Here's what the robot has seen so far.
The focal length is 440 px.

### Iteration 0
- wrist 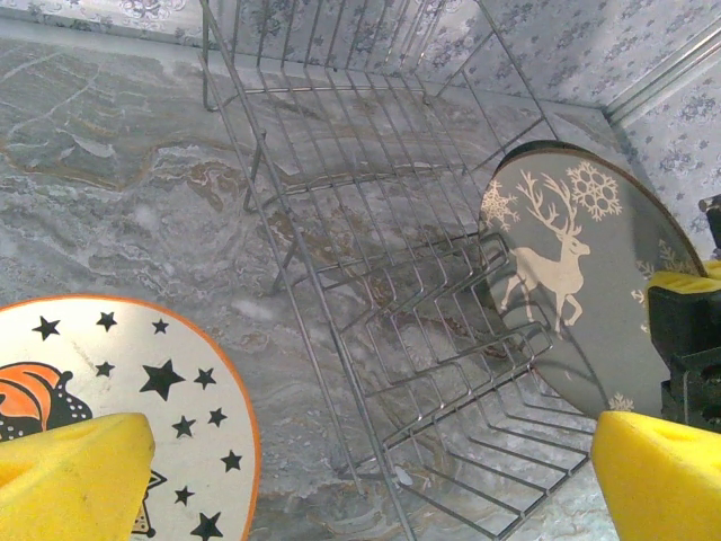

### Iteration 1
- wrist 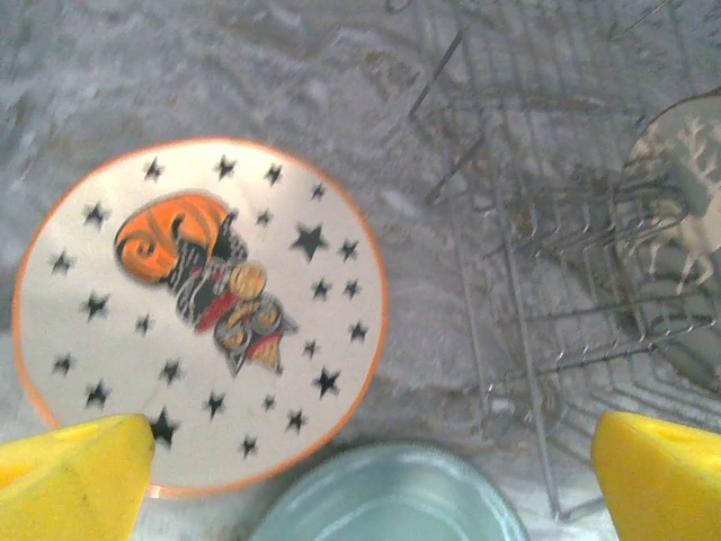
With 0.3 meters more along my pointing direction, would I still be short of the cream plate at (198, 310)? no

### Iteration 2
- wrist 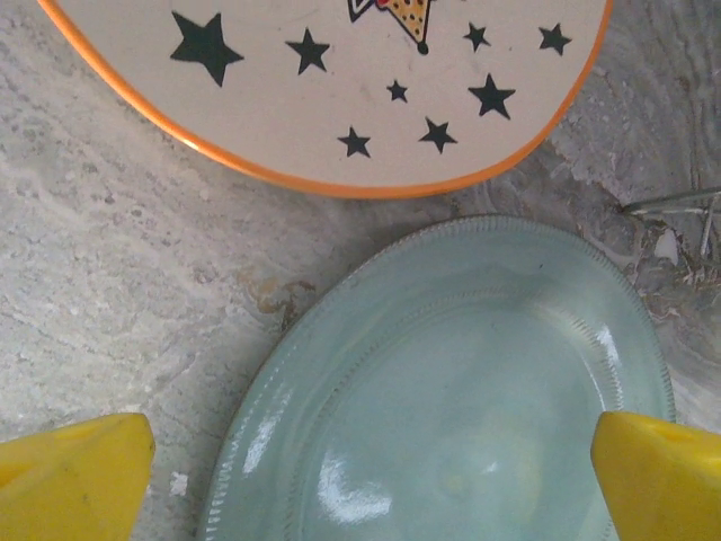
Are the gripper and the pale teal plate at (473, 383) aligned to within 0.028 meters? no
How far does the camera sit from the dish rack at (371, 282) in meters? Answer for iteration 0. 0.417 meters

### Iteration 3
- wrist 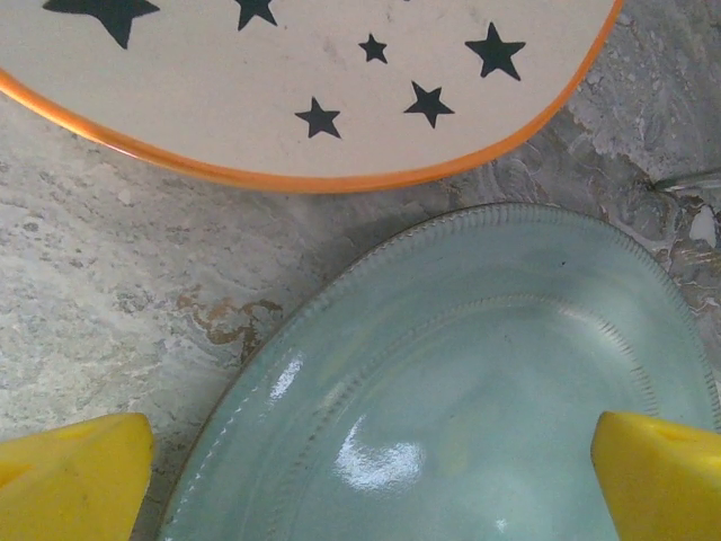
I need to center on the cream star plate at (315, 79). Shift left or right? left
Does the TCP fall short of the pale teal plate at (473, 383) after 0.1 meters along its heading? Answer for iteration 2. no
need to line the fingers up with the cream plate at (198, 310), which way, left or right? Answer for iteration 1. left
